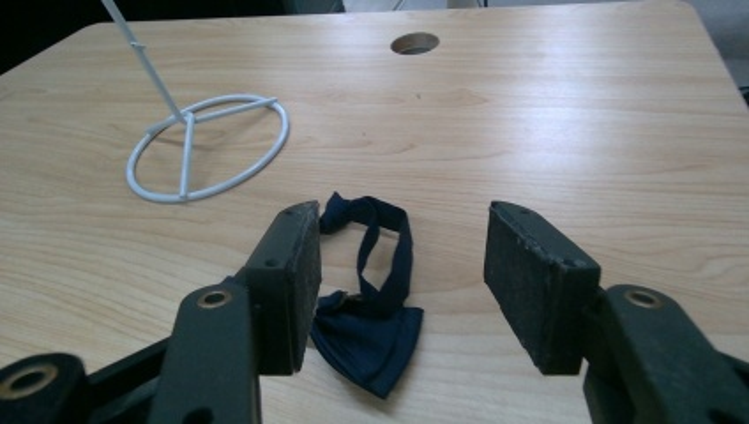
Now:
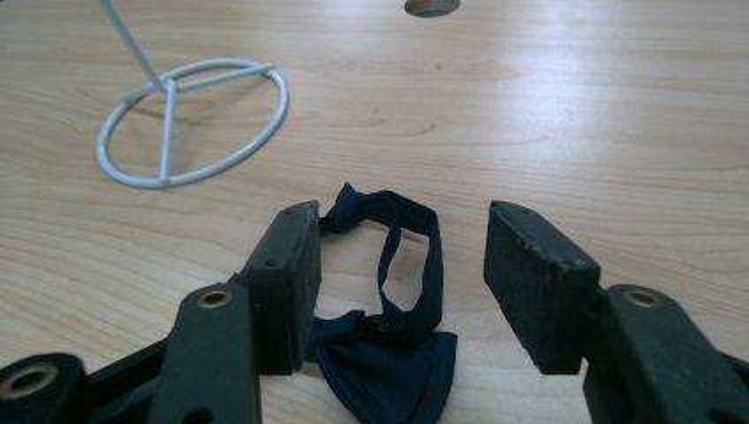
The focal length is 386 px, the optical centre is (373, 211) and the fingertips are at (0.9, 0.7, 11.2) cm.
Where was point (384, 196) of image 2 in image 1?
[366, 201]
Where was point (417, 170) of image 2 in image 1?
[398, 182]
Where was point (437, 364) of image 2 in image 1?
[404, 330]
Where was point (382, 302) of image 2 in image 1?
[360, 284]
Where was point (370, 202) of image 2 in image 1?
[354, 206]
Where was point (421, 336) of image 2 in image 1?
[391, 308]
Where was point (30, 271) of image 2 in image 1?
[72, 272]
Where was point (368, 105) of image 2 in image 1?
[357, 129]
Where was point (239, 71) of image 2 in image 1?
[247, 104]
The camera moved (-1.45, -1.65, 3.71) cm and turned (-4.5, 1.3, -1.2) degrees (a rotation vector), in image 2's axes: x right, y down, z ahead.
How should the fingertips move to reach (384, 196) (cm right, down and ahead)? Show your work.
In image 1: (366, 201)
Lens distortion: small
Without the rotation = (366, 201) rotated by (4.5, -1.3, 1.2) degrees = (358, 170)
Shift in x = 358 - 384 = -26 px
Pixels from centre = 358 - 373 = -15 px
Depth = (focal length · move right - pixels from centre · move ahead) / shift = (386 · (-1.45) - (-15) · 3.71) / (-26) = (-559.7 - (-55.65)) / (-26) = -504.05 / (-26) = 19.4 cm
Right of the camera = (x - centre x) · depth / focal length = (384 - 373) · 19.4 / 386 = 0.6 cm
Down from the camera = (y - centre y) · depth / focal length = (196 - 211) · 19.4 / 386 = -0.8 cm
Offset = (right, down, depth) - fingertips = (0.6, -0.8, 19.4) - (0.9, 0.7, 11.2) = (-0.3, -1.5, 8.2) cm
Between the fingers? no
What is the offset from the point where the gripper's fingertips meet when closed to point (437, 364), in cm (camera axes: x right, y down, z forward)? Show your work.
In image 1: (404, 330)
Lens distortion: small
Without the rotation = (404, 330) rotated by (4.5, -1.3, 1.2) degrees = (393, 298)
Shift in y = 298 - 364 = -66 px
Pixels from centre = 298 - 211 = 87 px
Depth = (focal length · move down - pixels from centre · move ahead) / shift = (386 · (-1.65) - 87 · 3.71) / (-66) = (-636.9 - 322.77) / (-66) = -959.67 / (-66) = 14.5 cm
Right of the camera = (x - centre x) · depth / focal length = (437 - 373) · 14.5 / 386 = 2.4 cm
Down from the camera = (y - centre y) · depth / focal length = (364 - 211) · 14.5 / 386 = 5.7 cm
Offset = (right, down, depth) - fingertips = (2.4, 5.7, 14.5) - (0.9, 0.7, 11.2) = (1.5, 5.0, 3.3) cm
Between the fingers? no
